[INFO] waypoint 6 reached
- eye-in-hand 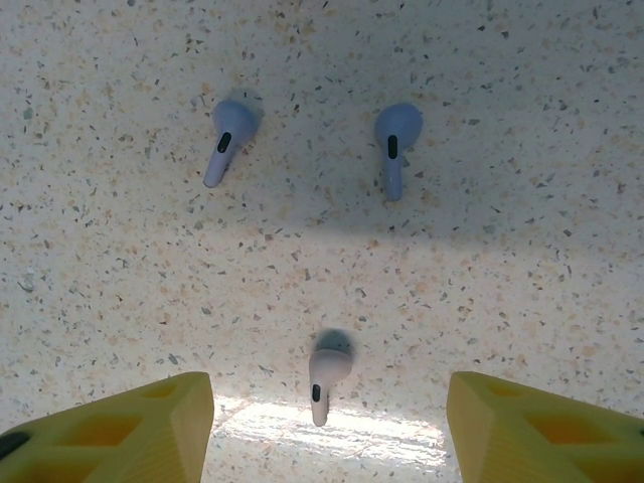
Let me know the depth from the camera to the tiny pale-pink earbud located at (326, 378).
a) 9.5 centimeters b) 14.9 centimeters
b
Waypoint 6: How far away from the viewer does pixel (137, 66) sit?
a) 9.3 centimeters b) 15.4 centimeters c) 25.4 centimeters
b
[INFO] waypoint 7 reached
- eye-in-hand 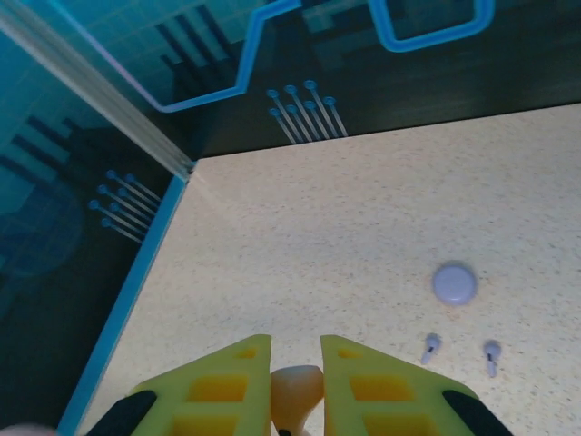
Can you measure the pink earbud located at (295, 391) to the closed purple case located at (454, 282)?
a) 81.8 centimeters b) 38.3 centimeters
b
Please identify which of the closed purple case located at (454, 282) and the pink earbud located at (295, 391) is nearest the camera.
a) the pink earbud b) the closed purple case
a
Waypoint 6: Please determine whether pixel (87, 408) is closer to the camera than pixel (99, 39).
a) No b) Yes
b
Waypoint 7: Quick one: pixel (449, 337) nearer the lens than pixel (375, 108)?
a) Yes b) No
a
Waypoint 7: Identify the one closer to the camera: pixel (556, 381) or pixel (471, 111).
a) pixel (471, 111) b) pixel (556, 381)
b
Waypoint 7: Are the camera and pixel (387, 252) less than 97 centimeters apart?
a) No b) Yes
b
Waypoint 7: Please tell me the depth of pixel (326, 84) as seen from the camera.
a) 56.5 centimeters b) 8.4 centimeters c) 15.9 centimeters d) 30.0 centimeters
a
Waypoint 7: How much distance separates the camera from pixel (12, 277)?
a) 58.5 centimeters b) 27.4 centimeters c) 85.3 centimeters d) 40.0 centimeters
a
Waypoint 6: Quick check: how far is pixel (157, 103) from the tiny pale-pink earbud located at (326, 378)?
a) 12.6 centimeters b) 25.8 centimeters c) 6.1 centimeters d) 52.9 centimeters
a
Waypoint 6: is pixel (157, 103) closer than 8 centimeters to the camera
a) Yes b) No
b
